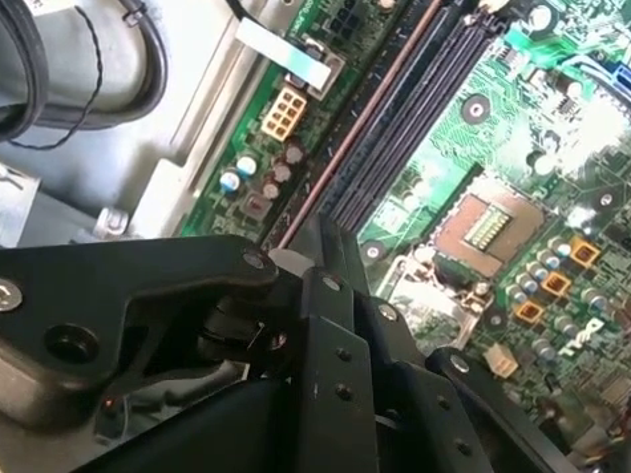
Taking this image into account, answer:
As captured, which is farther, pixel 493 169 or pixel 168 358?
pixel 493 169

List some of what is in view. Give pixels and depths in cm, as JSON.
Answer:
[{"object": "ram", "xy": [356, 130], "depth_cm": 18.5}]

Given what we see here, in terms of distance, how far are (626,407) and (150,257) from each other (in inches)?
10.44

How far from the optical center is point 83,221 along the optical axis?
9.08 inches

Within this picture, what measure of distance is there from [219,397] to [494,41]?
0.179 meters

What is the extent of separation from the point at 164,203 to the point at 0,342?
179 millimetres

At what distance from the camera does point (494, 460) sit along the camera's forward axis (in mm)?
98

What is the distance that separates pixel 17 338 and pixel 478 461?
0.222ft

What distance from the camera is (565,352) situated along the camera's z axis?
272 mm

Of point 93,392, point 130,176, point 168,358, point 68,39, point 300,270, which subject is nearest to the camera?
point 93,392

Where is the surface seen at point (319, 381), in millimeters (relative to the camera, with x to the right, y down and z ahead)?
(1, 23, 80)

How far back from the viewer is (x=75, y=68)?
21.7cm

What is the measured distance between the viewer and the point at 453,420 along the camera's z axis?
0.087 m

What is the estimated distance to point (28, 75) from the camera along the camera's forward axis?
188mm

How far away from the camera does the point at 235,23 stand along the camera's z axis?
0.213 meters

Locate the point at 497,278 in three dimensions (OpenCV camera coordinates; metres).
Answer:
(0.086, 0.020, 0.250)

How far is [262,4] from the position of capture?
0.209 m

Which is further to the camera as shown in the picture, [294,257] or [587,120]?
[587,120]
